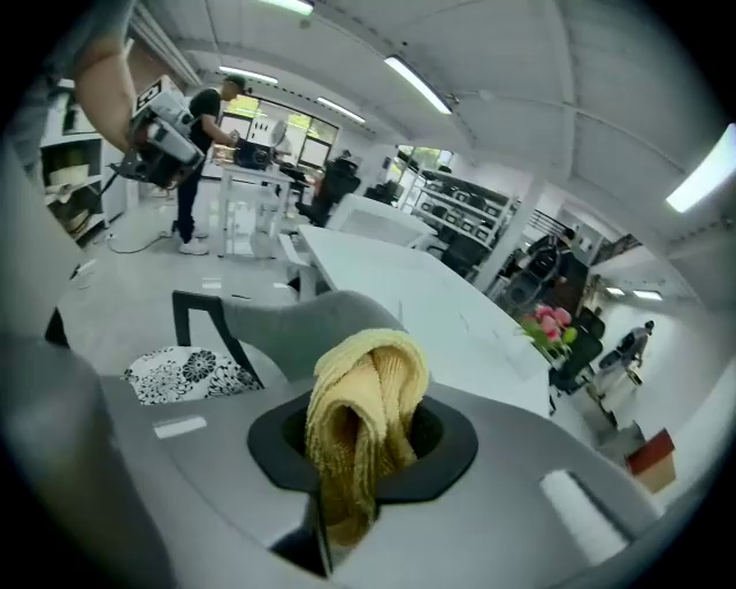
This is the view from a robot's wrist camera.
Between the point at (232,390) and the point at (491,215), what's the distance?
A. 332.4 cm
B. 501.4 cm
A. 332.4 cm

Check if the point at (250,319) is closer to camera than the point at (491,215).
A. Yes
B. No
A. Yes

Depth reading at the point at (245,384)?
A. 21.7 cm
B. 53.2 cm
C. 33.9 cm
C. 33.9 cm

